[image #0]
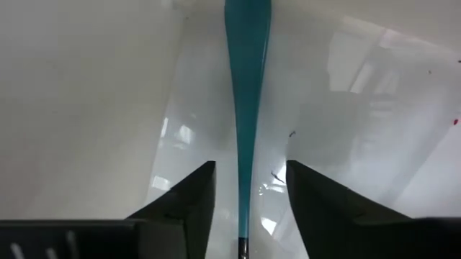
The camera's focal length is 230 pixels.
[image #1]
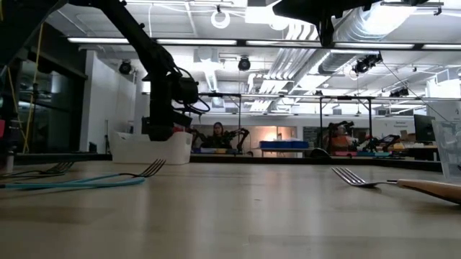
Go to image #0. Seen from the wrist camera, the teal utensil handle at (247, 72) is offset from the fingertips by 0.3 cm left.
